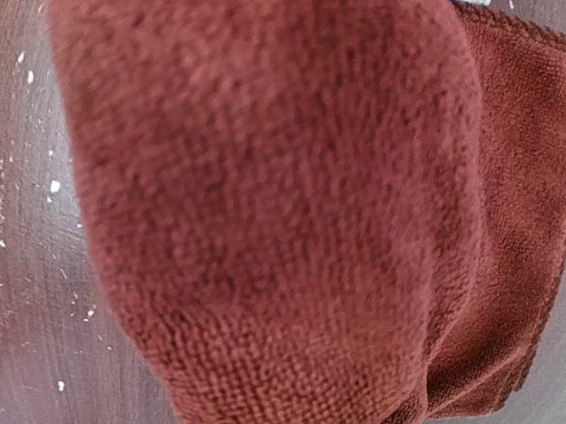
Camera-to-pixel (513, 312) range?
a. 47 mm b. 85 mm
b
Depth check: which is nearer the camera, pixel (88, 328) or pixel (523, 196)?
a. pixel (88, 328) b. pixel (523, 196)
b
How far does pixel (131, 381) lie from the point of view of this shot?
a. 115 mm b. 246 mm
a
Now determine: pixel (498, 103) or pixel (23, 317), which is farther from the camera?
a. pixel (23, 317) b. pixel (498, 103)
a
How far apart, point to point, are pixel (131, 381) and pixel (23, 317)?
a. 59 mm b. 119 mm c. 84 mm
a
